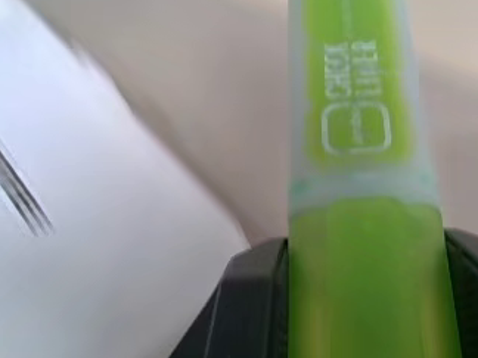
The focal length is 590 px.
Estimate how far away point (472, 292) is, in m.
0.076
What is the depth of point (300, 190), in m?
0.095
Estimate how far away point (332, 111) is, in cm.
10.0
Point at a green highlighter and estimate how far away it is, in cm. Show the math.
Position in the image: (368, 261)
Edge pixels: (291, 189), (437, 189)
Span in the image = 437 − 291 = 146 px
Physical span ≈ 2.3 cm
Distance from the camera = focal length × physical span ÷ span in the image = 590 × 2.3 ÷ 146 = 9.3 cm
